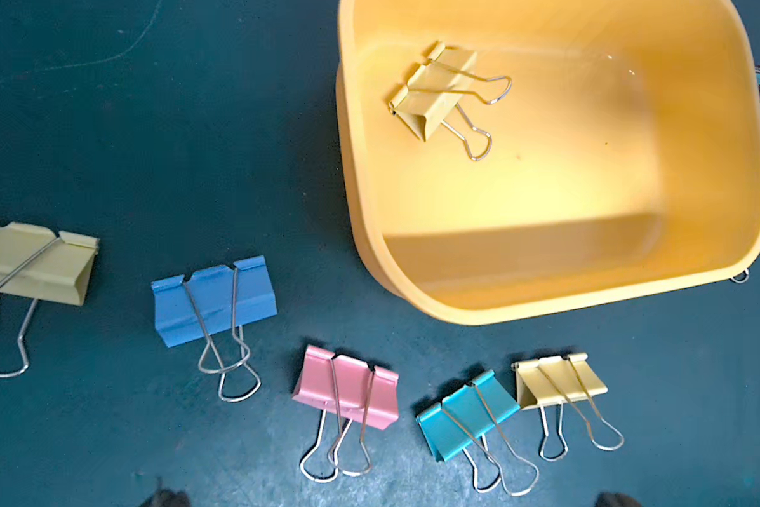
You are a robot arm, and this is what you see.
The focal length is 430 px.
- State whether the blue clip at (209, 284) lies to the right or left of the pink binder clip at (349, 390) as seen in the image.
- Left
- is the blue clip at (209, 284) more than 6 cm across
- No
- In the image, should the pink binder clip at (349, 390) move up or down to reach the blue clip at (209, 284)?
- Up
